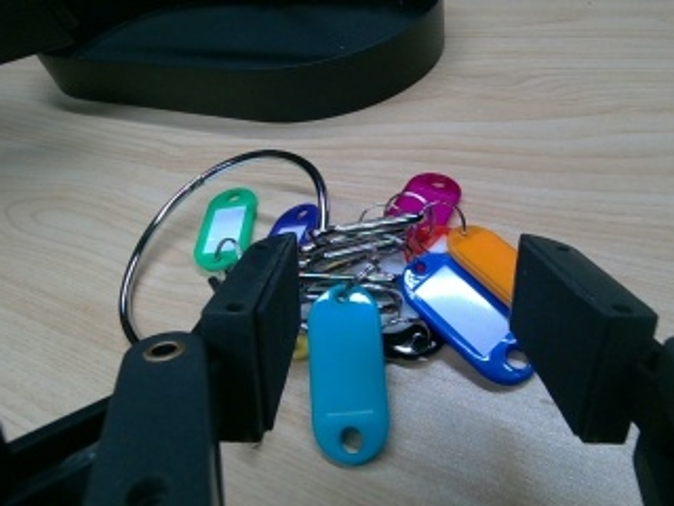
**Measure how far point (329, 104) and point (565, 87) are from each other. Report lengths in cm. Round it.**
12 centimetres

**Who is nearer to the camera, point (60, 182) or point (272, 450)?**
Point (272, 450)

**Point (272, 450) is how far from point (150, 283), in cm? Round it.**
9 centimetres

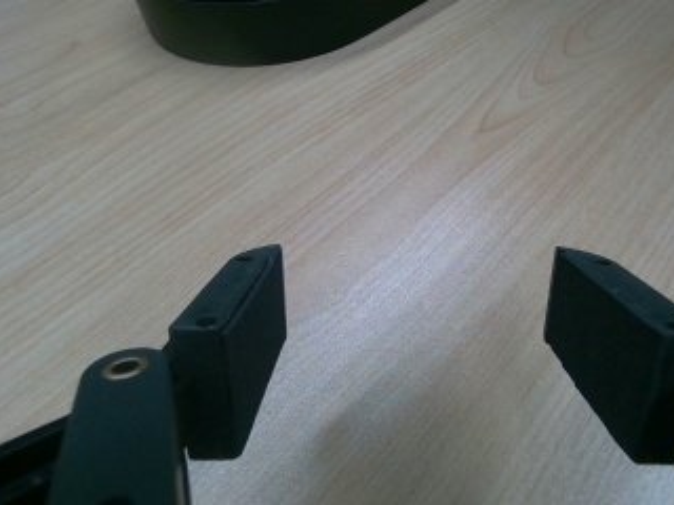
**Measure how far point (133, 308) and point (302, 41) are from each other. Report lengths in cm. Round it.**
15 centimetres

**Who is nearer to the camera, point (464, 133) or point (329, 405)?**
Point (329, 405)

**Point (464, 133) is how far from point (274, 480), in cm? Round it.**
15 centimetres

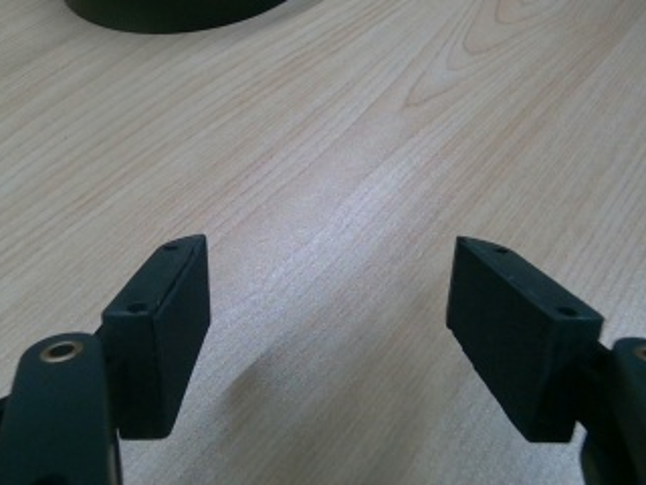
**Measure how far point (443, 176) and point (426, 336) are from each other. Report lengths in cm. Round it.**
6 centimetres

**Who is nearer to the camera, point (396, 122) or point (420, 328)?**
Point (420, 328)

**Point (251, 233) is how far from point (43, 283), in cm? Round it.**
7 centimetres

